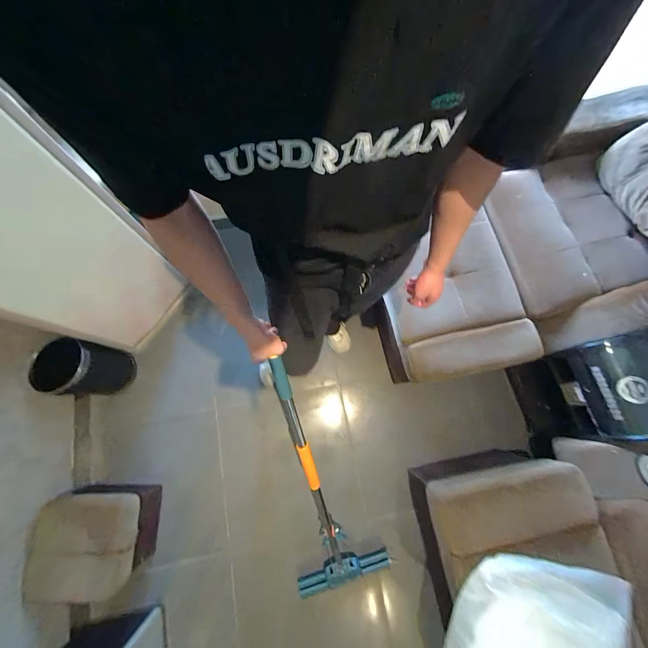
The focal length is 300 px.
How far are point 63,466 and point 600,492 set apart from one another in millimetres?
1959

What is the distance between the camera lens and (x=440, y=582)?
1.150m

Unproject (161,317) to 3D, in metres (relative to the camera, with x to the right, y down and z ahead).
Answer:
(-0.781, -0.030, 1.426)

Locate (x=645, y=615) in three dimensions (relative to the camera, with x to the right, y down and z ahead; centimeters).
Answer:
(92.1, 83.5, 84.9)

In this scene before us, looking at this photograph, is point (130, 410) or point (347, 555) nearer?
point (347, 555)

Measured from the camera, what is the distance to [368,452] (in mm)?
1344

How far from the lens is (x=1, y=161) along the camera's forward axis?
0.789 metres

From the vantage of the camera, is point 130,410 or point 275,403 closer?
point 130,410

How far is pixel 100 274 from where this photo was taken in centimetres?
109.9

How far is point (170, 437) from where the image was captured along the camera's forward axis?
1323mm

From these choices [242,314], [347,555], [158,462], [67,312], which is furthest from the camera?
[158,462]

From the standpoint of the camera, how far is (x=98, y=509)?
109.2 centimetres

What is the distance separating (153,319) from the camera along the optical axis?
1379mm

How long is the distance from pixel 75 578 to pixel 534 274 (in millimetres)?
1846

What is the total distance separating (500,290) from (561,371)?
38.8 centimetres

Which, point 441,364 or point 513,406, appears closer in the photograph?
point 441,364

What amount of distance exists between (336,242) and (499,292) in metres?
0.904

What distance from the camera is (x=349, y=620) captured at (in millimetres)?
1339

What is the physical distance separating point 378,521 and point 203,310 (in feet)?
4.064

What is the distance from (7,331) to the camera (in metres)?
1.041

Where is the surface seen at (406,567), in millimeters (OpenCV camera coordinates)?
(327, 970, 1182)

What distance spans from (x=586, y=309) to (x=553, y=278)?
0.486 ft

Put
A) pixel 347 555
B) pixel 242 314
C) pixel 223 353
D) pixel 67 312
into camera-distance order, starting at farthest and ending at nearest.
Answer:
pixel 223 353 > pixel 347 555 > pixel 67 312 > pixel 242 314
